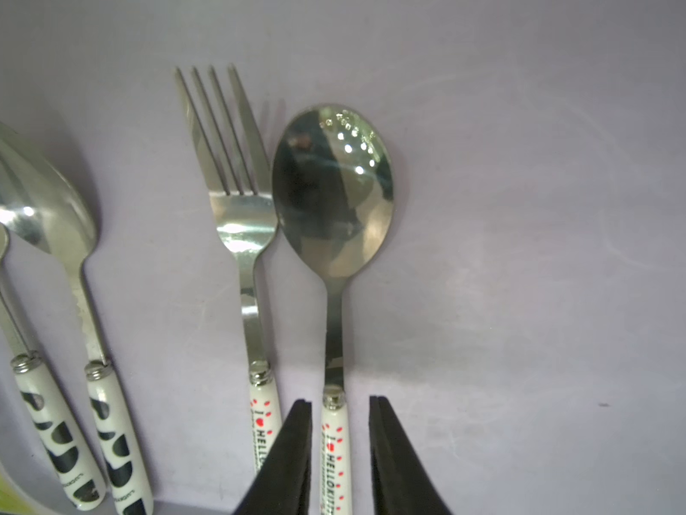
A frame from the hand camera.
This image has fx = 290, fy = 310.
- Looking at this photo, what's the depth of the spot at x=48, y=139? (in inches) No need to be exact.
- 4 in
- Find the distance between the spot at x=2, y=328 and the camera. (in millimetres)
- 123 mm
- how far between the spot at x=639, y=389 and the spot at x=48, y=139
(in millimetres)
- 220 mm
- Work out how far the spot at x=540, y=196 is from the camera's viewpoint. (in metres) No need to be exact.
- 0.09 m
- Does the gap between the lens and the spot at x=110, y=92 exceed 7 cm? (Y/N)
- Y
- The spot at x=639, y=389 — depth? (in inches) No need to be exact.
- 4 in
